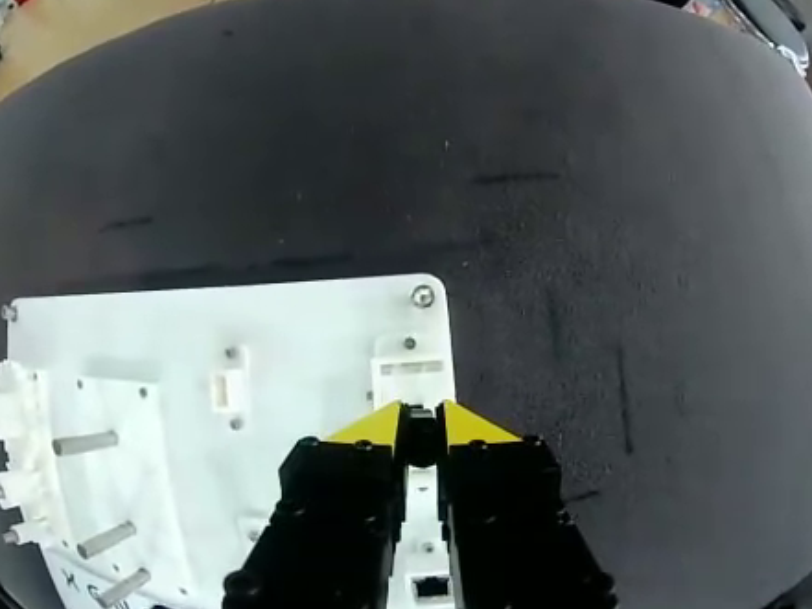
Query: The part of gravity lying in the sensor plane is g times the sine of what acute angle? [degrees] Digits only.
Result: 8
